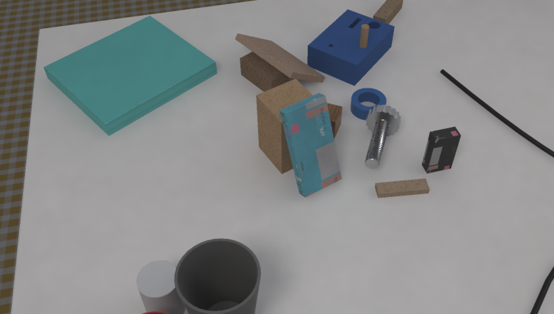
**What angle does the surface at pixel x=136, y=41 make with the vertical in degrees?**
90

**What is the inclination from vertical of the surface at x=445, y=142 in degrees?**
0

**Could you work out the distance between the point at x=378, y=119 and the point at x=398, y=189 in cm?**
11

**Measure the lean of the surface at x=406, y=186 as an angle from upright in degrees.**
90

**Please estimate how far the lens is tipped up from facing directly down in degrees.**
43

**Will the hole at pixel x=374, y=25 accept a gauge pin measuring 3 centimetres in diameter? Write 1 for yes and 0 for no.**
0

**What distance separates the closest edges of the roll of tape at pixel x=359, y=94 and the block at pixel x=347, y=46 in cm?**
3

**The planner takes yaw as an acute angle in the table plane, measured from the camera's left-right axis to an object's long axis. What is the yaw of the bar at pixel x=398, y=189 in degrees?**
6

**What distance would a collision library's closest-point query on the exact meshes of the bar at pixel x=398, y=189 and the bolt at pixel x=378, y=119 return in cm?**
2

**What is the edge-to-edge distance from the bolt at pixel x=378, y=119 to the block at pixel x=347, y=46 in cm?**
9

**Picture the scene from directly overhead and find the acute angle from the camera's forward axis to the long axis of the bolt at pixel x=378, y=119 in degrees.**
18

